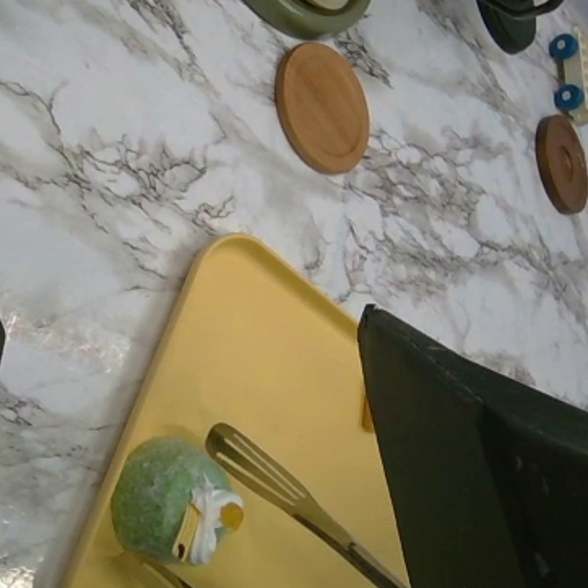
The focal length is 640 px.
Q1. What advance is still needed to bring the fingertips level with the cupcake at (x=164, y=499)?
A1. 10 millimeters along the approach axis.

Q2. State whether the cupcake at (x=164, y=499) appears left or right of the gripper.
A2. Left, no doubt.

